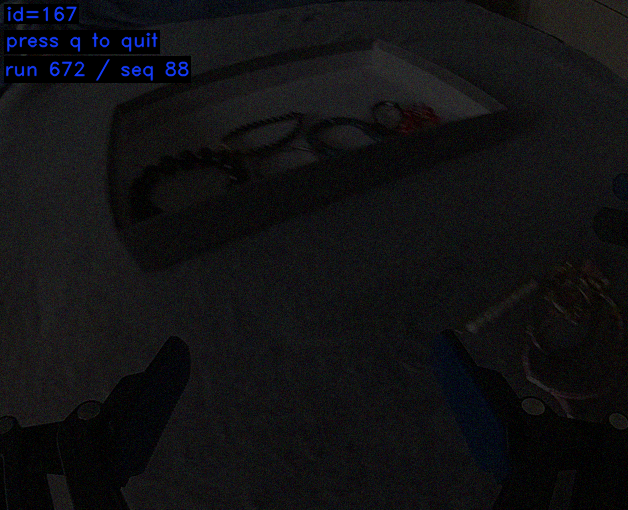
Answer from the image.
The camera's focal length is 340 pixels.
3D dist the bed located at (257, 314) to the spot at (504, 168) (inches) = 8.4
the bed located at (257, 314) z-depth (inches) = 6.4
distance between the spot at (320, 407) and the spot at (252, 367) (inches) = 1.4
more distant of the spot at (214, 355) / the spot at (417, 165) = spot at (417, 165)
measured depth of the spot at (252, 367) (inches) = 5.7
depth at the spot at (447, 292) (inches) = 6.5
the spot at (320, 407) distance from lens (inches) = 5.2
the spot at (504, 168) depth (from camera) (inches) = 9.1
